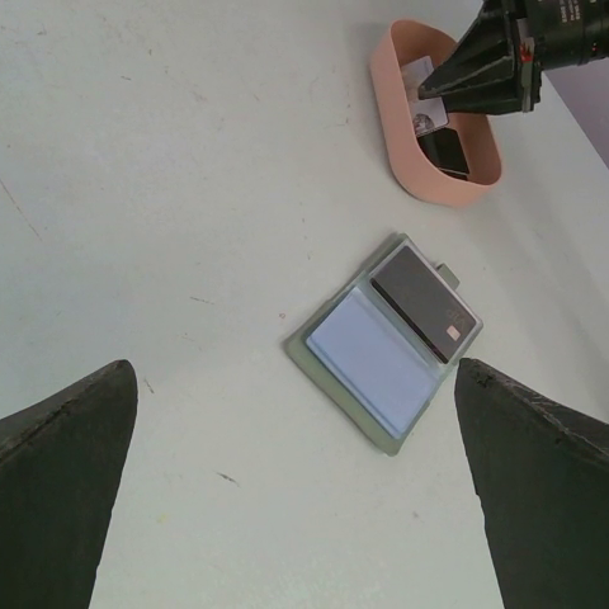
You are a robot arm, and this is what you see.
Q: Camera distance of the pale blue card at pixel x=378, y=362, in millimeters? Just the number.
A: 388
Q: Could a parallel gripper set to 50 millimeters close around the single card holder? Answer yes or no.
A: No
Q: What's the camera depth reading for the dark card at pixel x=424, y=306, in millimeters? Just the number.
A: 423
